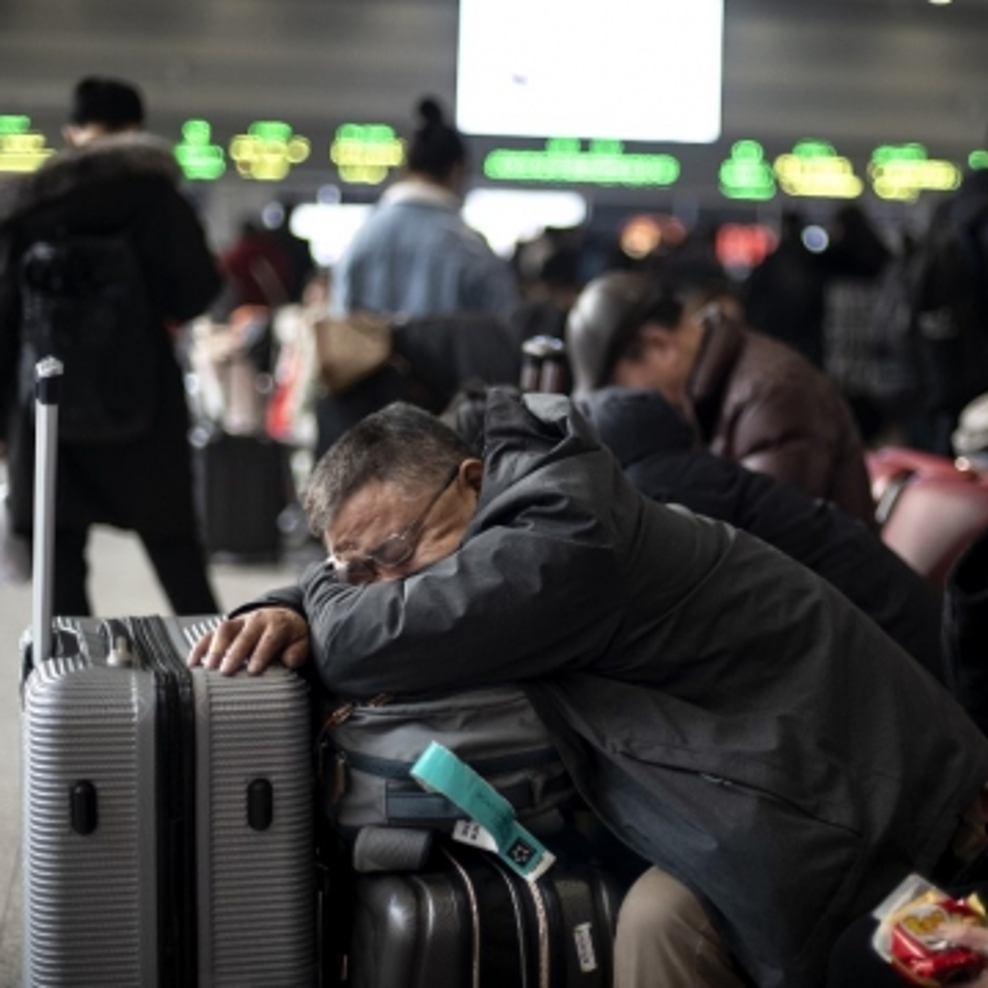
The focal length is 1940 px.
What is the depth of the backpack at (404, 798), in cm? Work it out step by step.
Edges: (324, 803), (571, 779)
Physical size ≈ 33.1 cm
Size in pixels = √((571 - 324)² + (803 - 779)²) = 248 px
Distance from the camera = focal length · physical size / size in pixels = 1940 · 33.1 / 248 = 258.9 cm
